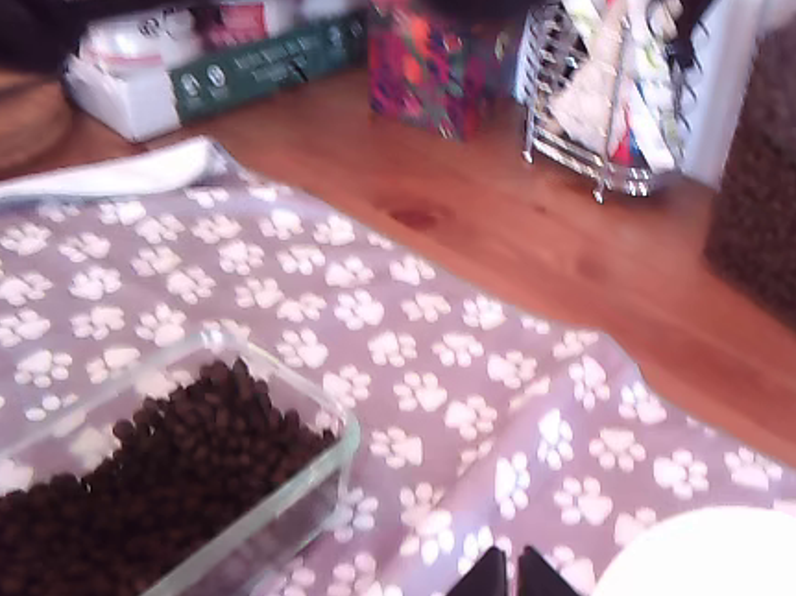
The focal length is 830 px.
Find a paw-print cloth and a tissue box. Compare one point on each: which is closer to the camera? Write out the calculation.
Paw-print cloth: pixel (516, 430), depth ≈ 46.7 cm
Tissue box: pixel (438, 71), depth ≈ 71.1 cm
Depths: 46.7 < 71.1
Closer to the camera: paw-print cloth
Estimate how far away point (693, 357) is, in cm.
56.1
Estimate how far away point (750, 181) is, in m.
0.57
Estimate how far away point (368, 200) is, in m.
0.67
